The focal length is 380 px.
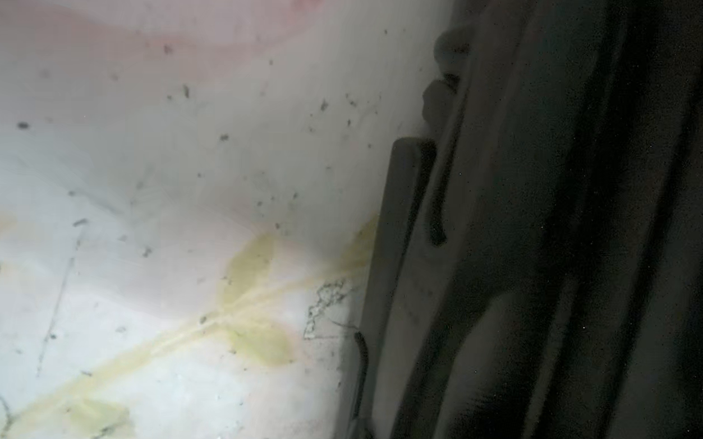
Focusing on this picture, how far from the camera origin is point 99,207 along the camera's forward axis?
0.350 feet

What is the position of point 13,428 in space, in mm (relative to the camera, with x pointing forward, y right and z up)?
(114, -93, -55)

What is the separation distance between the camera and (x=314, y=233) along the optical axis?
132 millimetres

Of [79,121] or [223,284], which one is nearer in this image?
[79,121]

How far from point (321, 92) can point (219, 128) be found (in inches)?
1.26

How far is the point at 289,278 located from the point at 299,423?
0.061 meters

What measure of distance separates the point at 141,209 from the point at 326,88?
6.2 centimetres

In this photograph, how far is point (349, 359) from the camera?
0.153 m

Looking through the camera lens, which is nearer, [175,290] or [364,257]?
[175,290]

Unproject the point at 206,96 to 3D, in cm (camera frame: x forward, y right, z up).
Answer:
(10.9, -3.9, 3.1)

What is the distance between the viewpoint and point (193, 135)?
11.0 cm

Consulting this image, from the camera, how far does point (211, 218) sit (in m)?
0.118

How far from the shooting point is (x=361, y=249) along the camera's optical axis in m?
0.141

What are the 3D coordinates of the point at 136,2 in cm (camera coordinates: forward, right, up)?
(9.8, -5.1, 4.9)

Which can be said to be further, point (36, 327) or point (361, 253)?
point (361, 253)

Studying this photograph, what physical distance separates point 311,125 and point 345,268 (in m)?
0.050

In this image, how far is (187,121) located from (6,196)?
0.044 metres

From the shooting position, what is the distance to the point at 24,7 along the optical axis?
0.091m

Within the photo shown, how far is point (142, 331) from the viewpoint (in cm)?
12.0

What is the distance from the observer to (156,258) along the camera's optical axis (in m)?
0.115
